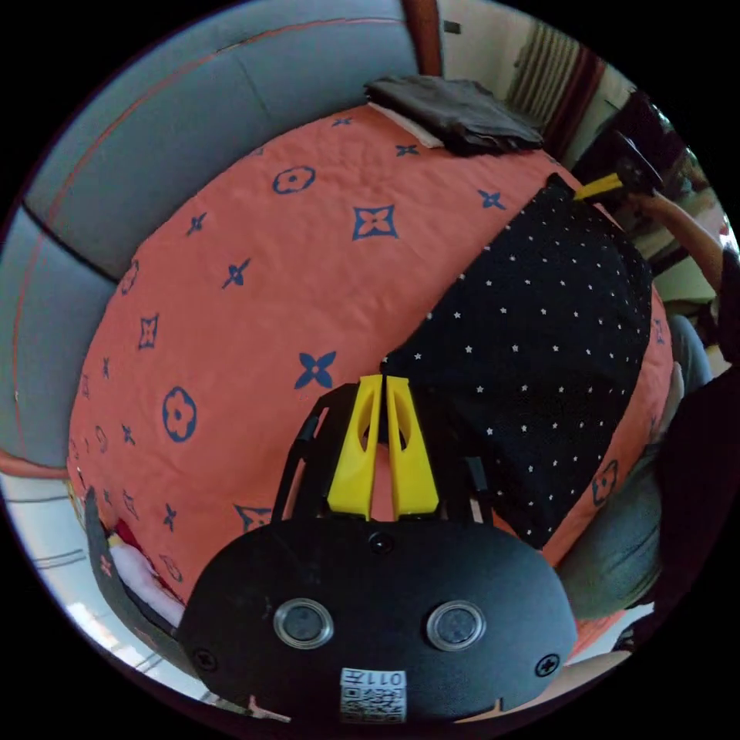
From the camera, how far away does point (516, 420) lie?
167mm

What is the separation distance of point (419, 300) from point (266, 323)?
16.7 cm

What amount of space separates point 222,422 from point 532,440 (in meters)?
0.32

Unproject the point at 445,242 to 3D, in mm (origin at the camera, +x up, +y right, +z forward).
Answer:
(158, 87, 221)

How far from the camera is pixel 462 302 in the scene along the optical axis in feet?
0.64

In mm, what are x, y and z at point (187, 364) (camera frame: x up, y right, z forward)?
(13, -235, 215)

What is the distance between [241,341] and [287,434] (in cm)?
11.6

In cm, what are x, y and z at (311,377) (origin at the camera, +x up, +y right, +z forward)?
(-0.2, -6.1, 20.9)

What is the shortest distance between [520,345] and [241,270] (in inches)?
12.83

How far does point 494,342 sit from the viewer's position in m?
0.18

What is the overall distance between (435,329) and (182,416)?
31.6cm

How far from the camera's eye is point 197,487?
200 millimetres

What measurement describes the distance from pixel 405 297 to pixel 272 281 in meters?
0.15

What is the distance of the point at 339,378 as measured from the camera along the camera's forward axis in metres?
0.21

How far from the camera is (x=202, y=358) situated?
21.5cm

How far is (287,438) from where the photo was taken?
202 mm

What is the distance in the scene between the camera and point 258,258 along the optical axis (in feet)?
0.74

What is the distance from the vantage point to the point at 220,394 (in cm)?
21.0
